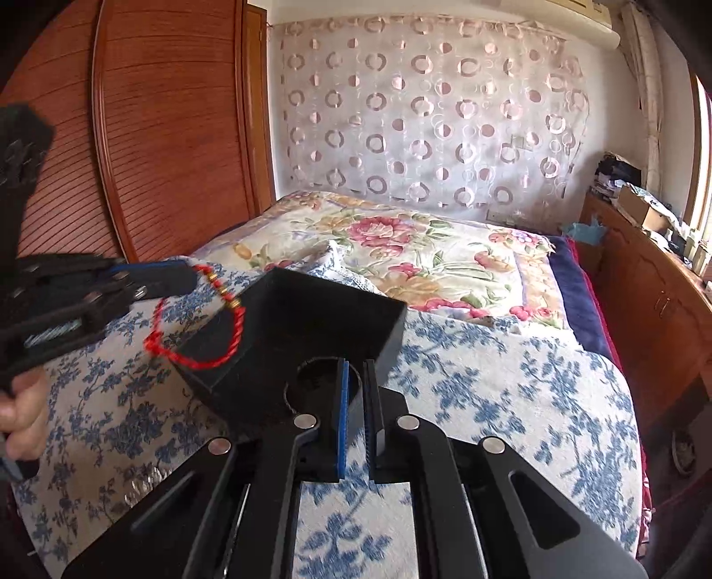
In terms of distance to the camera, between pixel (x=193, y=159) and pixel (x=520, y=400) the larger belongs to pixel (x=193, y=159).
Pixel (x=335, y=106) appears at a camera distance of 1.6m.
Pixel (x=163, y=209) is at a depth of 0.8m.
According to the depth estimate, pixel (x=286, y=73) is 1.5m from the camera.
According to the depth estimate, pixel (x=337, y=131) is 1.8m from the camera.
